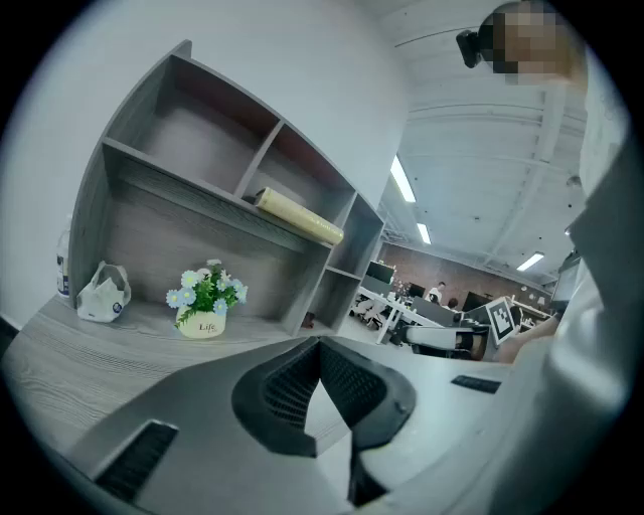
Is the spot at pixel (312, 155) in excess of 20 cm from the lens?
yes
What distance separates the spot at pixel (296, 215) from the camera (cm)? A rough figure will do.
~32 cm
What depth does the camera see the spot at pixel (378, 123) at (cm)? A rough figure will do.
~66 cm
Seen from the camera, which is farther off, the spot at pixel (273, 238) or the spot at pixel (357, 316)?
the spot at pixel (357, 316)
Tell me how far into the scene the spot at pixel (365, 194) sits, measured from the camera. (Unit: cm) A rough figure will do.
~73 cm
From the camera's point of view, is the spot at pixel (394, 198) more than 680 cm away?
no
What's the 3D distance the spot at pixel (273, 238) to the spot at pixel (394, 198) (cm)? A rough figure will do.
~359 cm
